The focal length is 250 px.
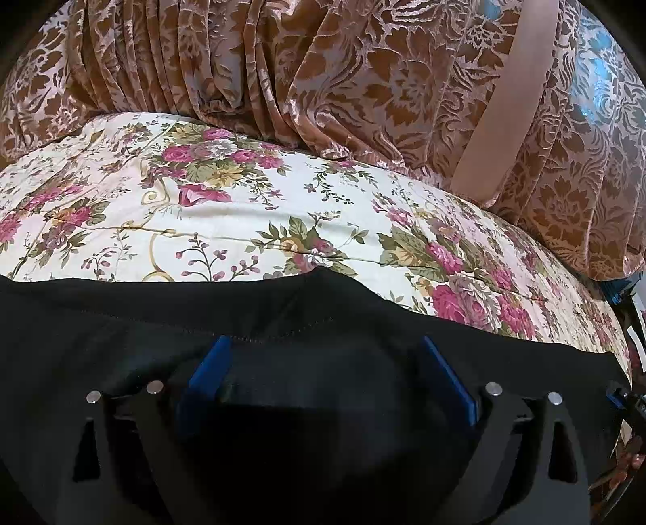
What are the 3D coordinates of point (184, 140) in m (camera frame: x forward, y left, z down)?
(0.294, 0.208, -0.197)

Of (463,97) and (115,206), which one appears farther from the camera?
(463,97)

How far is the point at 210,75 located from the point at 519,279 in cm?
56.9

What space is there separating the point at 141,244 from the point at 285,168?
193 millimetres

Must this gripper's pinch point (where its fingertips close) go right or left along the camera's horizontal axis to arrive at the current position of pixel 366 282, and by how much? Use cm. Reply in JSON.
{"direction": "right", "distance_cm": 3.3}

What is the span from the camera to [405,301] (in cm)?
17.6

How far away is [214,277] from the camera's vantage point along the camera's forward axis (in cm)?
15.1

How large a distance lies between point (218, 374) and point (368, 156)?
40.5cm

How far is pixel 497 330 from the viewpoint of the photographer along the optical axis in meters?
0.18

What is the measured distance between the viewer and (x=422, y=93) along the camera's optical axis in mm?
318

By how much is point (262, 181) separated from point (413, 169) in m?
0.35

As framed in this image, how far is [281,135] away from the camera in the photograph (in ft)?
1.13

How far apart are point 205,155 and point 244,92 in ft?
0.45

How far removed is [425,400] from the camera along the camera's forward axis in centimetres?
8.5

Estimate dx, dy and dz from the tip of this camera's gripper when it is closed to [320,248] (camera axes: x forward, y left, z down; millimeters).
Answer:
(64, 1, -52)

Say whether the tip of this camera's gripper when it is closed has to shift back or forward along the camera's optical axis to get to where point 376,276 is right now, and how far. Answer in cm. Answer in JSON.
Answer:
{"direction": "forward", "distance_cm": 5.8}

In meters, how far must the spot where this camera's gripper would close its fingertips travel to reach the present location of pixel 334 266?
0.07

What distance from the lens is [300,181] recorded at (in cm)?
27.0

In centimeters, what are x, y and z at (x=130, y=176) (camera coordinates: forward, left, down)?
(20.9, 22.4, -11.1)

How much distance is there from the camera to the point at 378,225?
0.803 ft

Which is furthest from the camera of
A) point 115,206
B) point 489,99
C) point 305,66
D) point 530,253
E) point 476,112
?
point 530,253

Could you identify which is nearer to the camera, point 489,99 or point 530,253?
point 489,99

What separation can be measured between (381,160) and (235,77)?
291mm

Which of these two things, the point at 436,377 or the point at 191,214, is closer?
the point at 436,377

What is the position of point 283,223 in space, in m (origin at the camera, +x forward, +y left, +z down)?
(0.203, 0.032, -0.040)

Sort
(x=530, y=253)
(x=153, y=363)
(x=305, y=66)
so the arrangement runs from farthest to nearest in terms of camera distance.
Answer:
(x=530, y=253) → (x=305, y=66) → (x=153, y=363)

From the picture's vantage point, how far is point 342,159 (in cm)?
36.1
